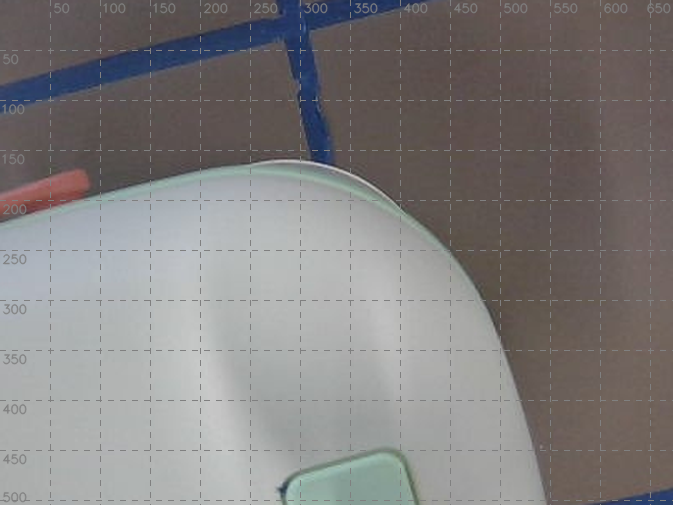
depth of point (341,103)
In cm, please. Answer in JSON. {"result_cm": 31.7}
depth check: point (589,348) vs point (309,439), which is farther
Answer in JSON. {"result": "point (589,348)"}
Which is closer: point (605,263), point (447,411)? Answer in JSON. {"result": "point (447,411)"}
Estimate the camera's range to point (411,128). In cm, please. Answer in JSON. {"result_cm": 31.8}
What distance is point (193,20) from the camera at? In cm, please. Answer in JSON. {"result_cm": 31.3}
